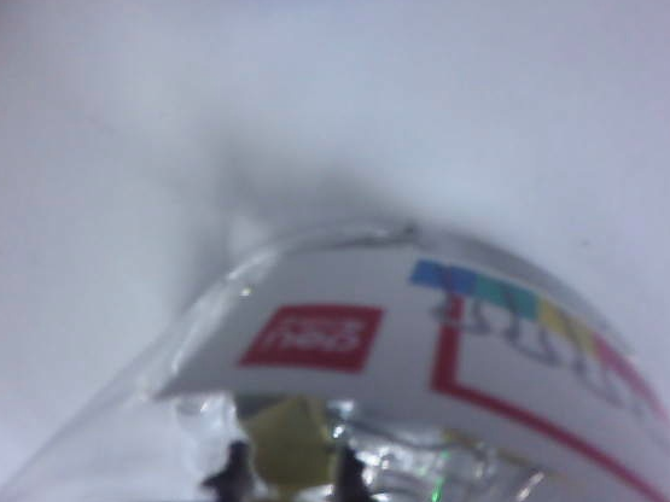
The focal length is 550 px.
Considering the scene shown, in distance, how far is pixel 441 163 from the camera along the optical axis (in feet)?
0.263

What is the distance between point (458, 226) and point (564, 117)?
2.1cm

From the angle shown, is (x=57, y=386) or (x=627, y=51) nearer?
(x=627, y=51)

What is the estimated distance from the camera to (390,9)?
7.4cm

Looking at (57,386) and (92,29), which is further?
(57,386)

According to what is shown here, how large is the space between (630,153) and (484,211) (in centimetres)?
2.0

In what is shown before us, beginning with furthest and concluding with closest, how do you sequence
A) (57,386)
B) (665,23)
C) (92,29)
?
(57,386)
(92,29)
(665,23)

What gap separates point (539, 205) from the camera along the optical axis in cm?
7.9

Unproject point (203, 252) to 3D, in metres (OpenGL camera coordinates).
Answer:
(-0.023, 0.000, -0.097)

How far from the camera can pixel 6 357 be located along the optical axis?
12.1cm

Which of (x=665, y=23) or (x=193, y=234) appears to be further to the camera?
(x=193, y=234)

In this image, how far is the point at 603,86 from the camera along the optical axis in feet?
0.232

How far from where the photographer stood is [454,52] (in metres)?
0.074

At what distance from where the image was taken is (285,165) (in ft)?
0.284

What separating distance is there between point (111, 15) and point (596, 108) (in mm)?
72

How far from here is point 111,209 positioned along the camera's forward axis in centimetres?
9.9

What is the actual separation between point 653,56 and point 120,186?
83mm

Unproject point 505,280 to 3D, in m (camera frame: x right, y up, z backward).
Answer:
(0.026, -0.005, -0.083)

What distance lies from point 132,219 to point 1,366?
0.179 ft

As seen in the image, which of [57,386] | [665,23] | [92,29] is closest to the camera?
[665,23]

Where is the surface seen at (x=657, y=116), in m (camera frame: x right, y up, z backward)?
(0.041, 0.017, -0.070)

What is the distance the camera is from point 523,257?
0.081 m

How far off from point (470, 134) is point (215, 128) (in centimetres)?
3.9
